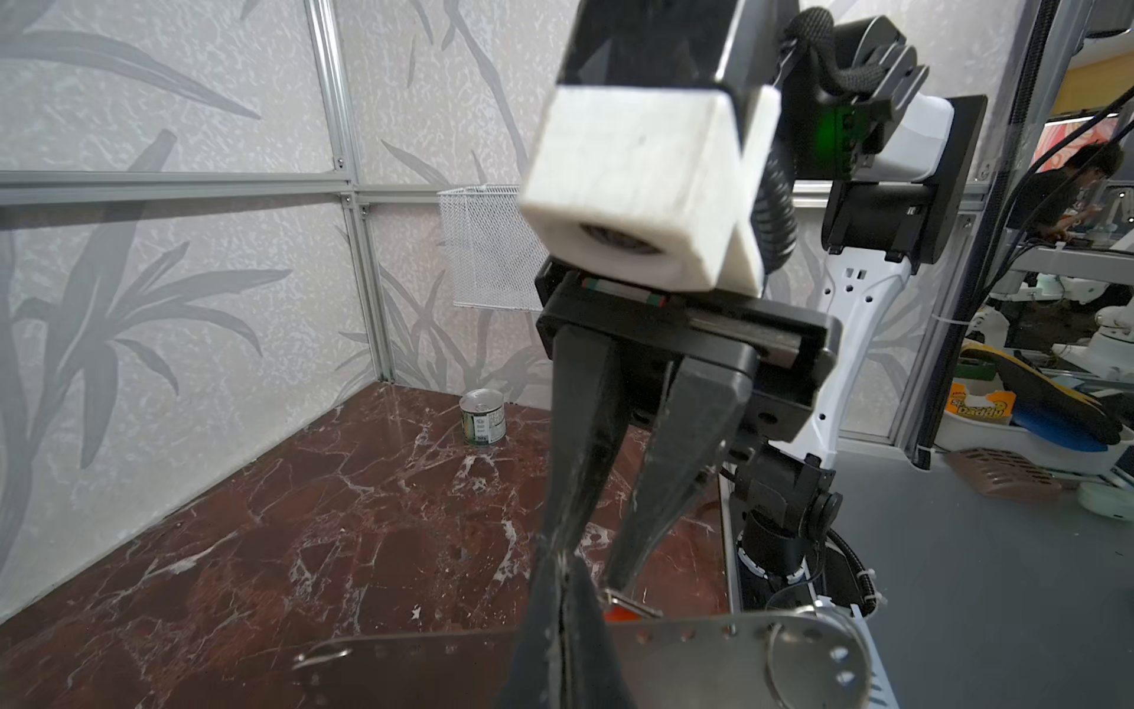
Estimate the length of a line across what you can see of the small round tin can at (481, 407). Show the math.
True span ≈ 9.0 cm
Edges: (480, 388), (485, 444)
Span in pixels = sqrt((485 - 480)^2 + (444 - 388)^2) = 56 px
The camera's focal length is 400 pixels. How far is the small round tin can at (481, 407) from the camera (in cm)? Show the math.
Distance = focal length * true span / span in pixels = 400 * 9.0 / 56 = 64.3 cm
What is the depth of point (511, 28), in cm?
63.6
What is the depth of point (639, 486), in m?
0.115
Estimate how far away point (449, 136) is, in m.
0.723
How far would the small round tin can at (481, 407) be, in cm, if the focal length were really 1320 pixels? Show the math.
Distance = focal length * true span / span in pixels = 1320 * 9.0 / 56 = 212.1 cm
